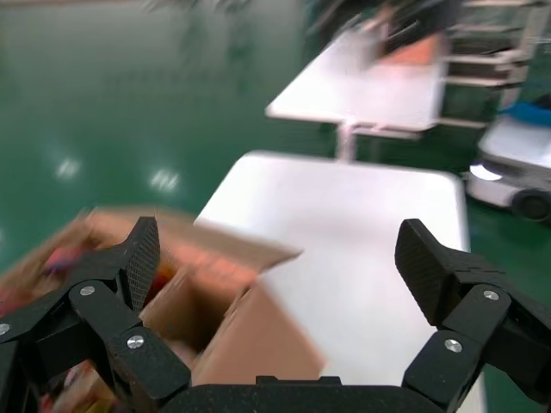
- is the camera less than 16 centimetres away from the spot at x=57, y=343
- yes
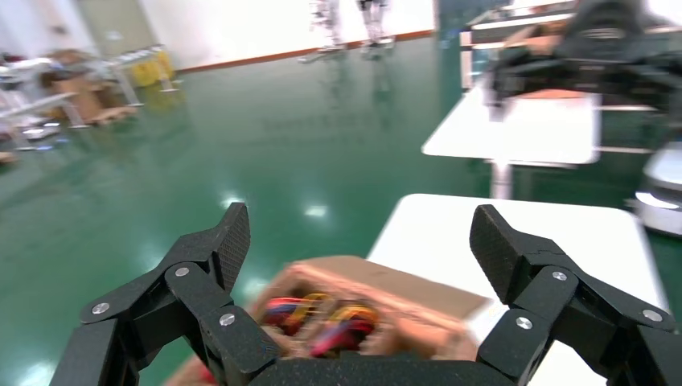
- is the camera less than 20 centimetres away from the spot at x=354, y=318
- no
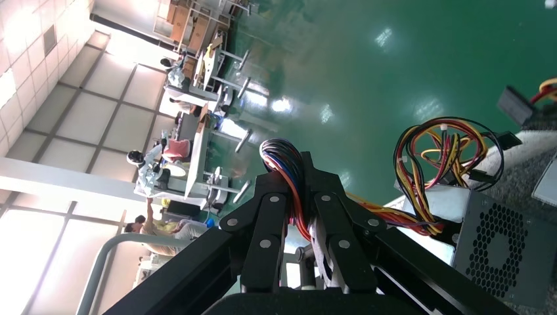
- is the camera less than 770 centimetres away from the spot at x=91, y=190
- yes
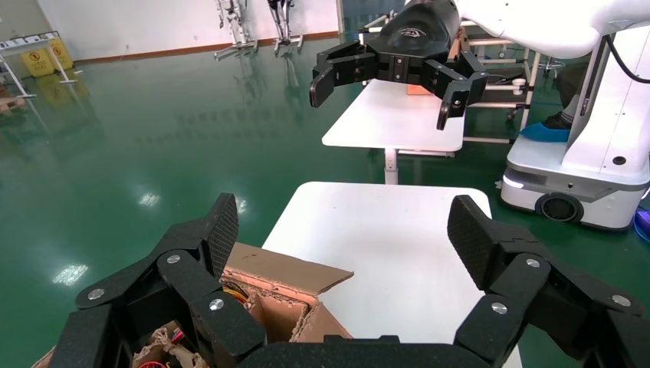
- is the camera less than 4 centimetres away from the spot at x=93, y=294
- no
